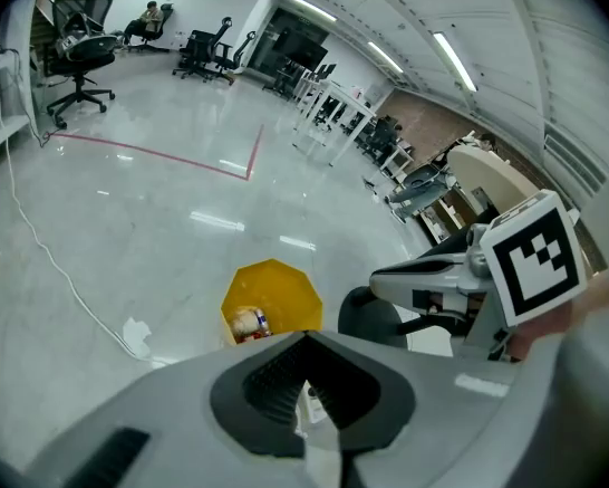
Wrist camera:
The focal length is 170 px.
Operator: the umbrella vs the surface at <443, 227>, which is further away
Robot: no umbrella visible
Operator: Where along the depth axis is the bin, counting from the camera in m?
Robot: 0.55m
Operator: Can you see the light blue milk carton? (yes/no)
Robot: no
